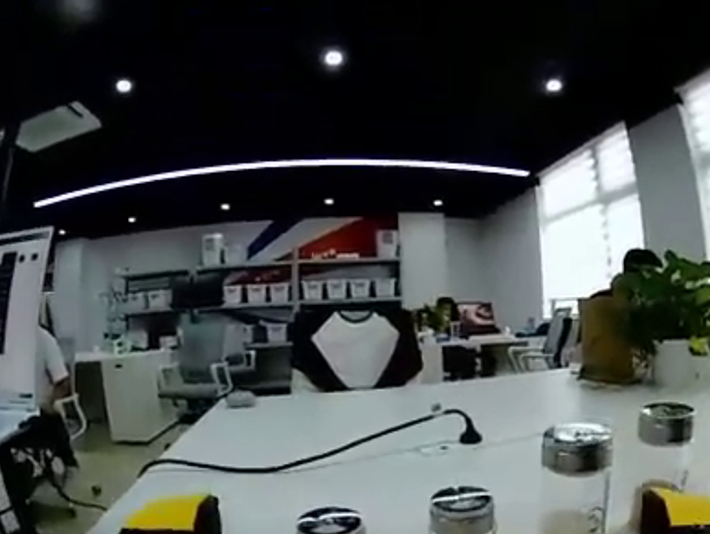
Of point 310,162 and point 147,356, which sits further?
point 310,162

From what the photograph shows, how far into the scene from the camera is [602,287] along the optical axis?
3.046 m

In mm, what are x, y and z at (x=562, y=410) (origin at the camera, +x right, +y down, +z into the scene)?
(425, 291, 675)

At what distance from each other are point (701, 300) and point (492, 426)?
61.1 cm

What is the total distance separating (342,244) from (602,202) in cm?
338.2

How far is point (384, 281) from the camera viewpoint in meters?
5.161

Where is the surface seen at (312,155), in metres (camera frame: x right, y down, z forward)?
(-0.466, -1.162, 3.899)

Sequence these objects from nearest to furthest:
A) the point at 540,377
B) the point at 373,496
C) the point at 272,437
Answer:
the point at 373,496 < the point at 272,437 < the point at 540,377

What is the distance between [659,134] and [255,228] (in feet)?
16.445

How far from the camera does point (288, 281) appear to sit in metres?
5.176

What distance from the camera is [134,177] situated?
142.25 inches

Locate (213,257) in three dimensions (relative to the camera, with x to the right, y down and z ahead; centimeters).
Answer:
(-194.4, -17.7, 506.5)

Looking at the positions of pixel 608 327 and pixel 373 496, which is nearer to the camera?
pixel 373 496

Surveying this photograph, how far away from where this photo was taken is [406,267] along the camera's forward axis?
5.246m

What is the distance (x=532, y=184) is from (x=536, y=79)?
1835mm

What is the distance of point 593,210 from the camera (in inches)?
125.56

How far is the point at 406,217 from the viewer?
17.918 feet

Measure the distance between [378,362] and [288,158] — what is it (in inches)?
113.99

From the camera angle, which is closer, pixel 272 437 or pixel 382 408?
pixel 272 437

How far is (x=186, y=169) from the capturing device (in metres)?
3.654

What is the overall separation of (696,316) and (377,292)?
4.498 metres

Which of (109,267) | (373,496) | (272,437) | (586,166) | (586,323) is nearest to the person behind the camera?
(373,496)

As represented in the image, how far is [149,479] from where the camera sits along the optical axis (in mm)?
448
